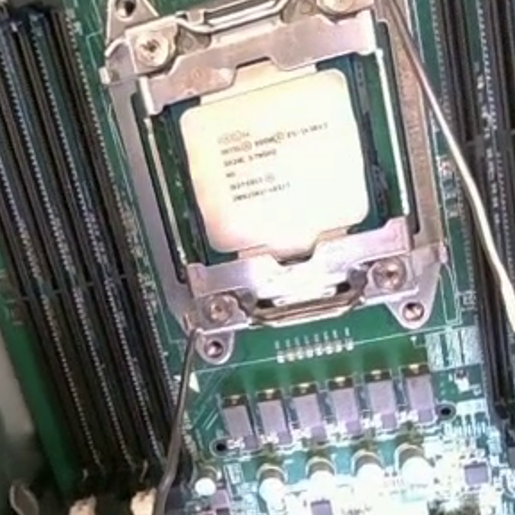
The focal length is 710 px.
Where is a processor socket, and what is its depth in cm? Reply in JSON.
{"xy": [272, 122], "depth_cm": 17.6}
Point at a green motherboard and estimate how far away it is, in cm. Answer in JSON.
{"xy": [387, 440], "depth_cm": 20.8}
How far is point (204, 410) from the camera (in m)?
0.216
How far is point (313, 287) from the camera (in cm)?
19.0
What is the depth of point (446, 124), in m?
0.172
